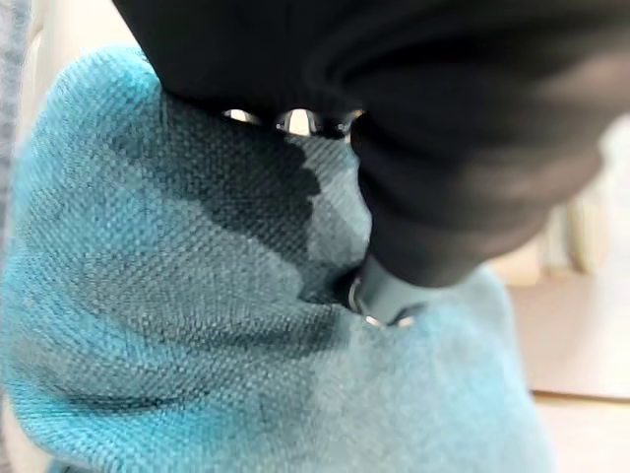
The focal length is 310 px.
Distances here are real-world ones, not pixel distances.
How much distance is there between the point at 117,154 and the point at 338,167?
0.06 meters

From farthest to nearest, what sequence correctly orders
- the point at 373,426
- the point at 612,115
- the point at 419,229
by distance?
the point at 373,426 > the point at 419,229 > the point at 612,115

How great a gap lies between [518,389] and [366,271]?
0.347 ft

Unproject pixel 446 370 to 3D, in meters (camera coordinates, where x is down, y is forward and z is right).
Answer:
(0.045, 0.119, 0.048)

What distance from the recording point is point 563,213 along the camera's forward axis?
653mm

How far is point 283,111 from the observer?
8.1cm

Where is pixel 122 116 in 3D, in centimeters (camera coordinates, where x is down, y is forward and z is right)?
(-3.2, 7.2, -4.6)

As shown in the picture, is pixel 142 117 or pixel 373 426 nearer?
pixel 142 117

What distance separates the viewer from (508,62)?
1.68 inches

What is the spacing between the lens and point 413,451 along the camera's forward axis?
4.33 inches

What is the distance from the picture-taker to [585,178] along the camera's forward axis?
5.5cm

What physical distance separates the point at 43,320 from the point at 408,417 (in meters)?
0.11

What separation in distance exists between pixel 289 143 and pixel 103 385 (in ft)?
0.26

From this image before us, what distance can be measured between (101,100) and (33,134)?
0.02 meters

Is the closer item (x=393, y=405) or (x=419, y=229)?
(x=419, y=229)

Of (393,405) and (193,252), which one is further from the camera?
(393,405)

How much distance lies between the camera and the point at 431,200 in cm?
6.1

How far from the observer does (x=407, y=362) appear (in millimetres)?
109

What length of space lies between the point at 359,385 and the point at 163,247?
7.1cm

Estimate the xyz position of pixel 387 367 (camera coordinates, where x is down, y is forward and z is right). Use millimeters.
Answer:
(38, 104, 22)

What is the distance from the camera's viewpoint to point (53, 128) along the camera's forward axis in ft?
0.23

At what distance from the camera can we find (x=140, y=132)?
72 mm

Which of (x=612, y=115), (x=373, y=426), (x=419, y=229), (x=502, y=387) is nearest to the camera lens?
(x=612, y=115)
